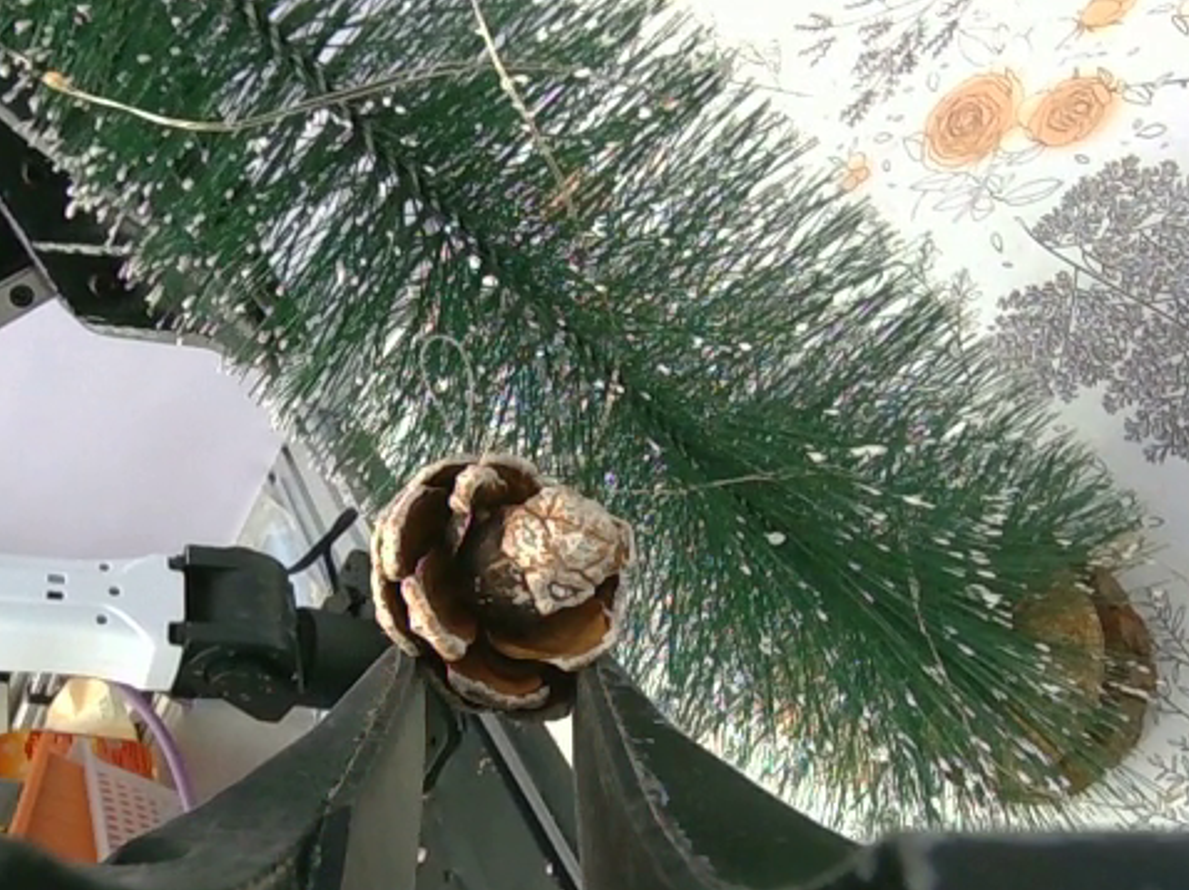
Question: what depth is the brown pine cone at [498, 565] at
I need it in centimeters.
Answer: 12.8 cm.

Question: Does the brown pine cone at [498, 565] measure wider than 1 cm across?
Answer: Yes.

